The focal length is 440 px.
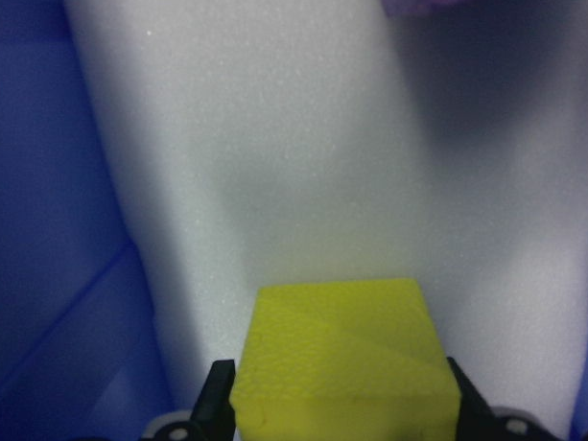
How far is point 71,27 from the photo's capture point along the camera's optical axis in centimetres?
14.1

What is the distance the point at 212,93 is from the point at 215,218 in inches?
1.74

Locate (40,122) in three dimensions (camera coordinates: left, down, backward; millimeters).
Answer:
(72, -28, -127)

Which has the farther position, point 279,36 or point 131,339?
point 131,339

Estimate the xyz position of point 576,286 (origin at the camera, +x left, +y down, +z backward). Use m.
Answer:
(-0.105, 0.024, -0.164)

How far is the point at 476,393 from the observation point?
12.2 cm

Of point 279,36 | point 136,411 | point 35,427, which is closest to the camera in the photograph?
point 35,427

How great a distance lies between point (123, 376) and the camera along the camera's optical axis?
155mm

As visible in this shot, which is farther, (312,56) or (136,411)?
(136,411)

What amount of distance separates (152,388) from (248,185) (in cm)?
9.0

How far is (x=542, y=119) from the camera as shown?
0.143 m

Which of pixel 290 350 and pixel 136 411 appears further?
pixel 136 411

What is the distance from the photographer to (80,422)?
0.130m

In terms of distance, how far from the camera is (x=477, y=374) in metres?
0.182

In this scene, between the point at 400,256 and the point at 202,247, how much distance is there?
74mm

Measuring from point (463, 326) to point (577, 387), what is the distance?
0.058 meters

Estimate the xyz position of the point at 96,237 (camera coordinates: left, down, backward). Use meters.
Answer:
(0.065, 0.006, -0.147)

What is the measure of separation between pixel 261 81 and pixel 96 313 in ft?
0.301

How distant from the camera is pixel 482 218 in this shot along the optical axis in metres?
0.157

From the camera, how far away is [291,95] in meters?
0.145

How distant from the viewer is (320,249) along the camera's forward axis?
0.165 metres

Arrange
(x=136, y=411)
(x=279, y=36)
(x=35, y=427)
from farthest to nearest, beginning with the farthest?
(x=136, y=411), (x=279, y=36), (x=35, y=427)

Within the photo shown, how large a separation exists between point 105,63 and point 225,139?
0.045m
